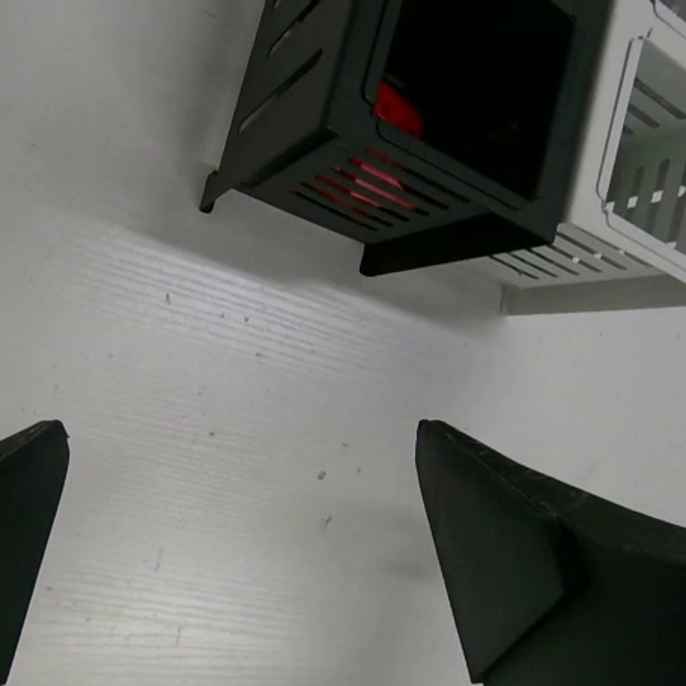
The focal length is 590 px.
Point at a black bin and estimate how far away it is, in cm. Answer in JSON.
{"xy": [452, 179], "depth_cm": 20.4}
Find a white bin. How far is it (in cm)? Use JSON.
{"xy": [638, 239], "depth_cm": 24.1}
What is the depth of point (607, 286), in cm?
30.8
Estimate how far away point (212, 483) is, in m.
0.312
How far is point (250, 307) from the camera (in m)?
0.316
